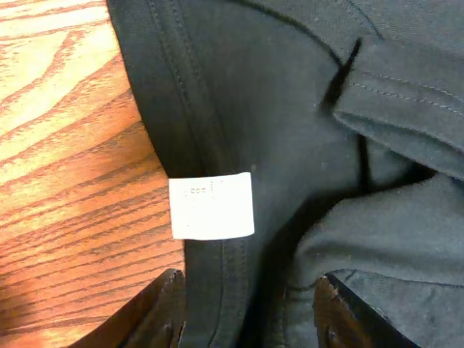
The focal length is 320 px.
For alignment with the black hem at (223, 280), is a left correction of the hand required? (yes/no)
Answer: yes
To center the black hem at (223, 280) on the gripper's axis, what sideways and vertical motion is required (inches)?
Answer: It's 0.5 inches left and 1.1 inches down in the gripper's frame.
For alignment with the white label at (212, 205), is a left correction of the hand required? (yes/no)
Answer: yes
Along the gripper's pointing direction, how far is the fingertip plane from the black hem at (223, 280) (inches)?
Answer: 1.2 inches more.
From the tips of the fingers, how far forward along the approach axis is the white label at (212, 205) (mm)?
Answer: 40 millimeters or so.
